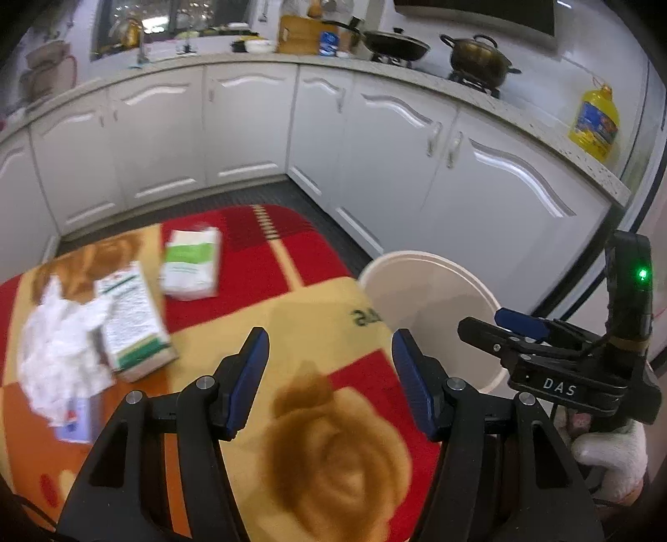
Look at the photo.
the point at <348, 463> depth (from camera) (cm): 14.2
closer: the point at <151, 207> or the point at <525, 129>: point at <525, 129>
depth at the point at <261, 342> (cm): 10.9
